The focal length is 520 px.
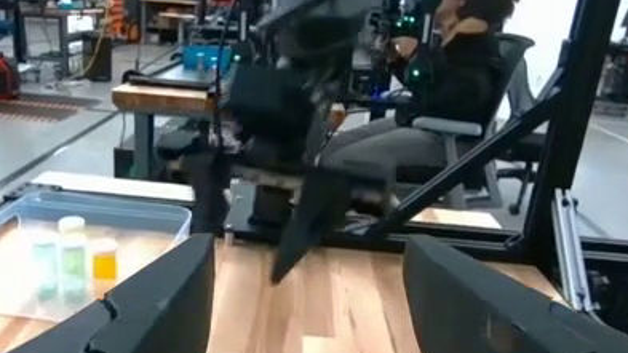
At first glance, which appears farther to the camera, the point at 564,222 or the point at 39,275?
the point at 564,222

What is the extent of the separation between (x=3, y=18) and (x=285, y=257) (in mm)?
5523

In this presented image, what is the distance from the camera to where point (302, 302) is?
0.591 m

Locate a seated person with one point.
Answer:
(459, 55)

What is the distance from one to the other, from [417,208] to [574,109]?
0.233 metres

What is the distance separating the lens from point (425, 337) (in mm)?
98

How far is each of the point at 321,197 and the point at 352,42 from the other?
0.403ft

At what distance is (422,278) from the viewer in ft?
0.323

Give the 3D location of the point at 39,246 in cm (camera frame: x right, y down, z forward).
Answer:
(-28.1, 7.2, 50.7)

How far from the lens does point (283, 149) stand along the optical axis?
0.402 metres

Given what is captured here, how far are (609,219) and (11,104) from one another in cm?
477.7

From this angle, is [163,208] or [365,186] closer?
[365,186]

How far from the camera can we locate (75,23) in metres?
4.842

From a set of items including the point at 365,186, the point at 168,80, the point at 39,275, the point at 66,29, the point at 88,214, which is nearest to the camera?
the point at 365,186

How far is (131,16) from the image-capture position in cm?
473.7

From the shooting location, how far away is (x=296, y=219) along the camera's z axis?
387mm

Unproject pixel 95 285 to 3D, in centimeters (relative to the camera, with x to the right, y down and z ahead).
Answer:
(-22.7, 11.3, 52.0)

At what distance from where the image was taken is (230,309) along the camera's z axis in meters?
0.563
